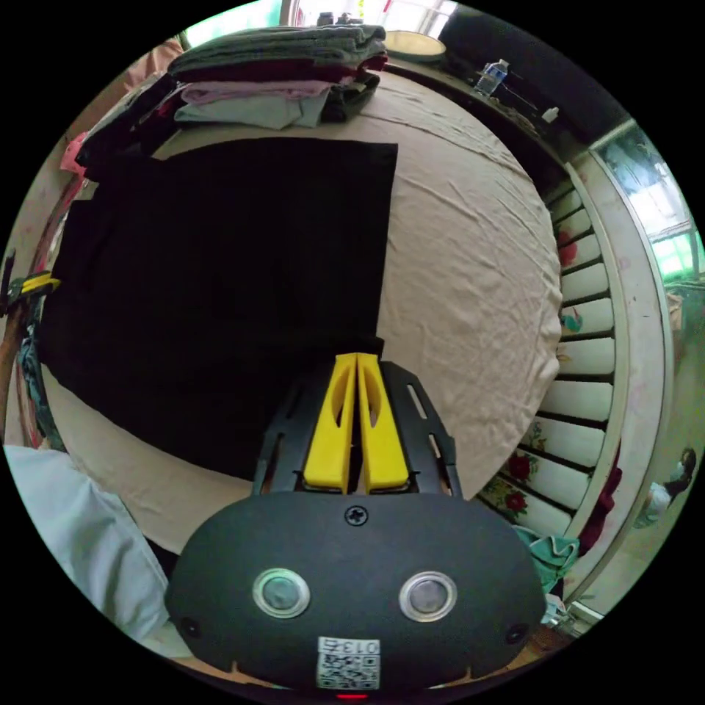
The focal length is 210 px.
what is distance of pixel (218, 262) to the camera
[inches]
7.4 inches

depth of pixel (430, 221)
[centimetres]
23.6 centimetres

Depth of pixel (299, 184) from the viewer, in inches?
7.9 inches

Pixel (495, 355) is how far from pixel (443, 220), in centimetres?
20.2 centimetres

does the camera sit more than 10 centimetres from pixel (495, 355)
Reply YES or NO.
YES

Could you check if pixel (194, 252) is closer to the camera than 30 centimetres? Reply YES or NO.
YES

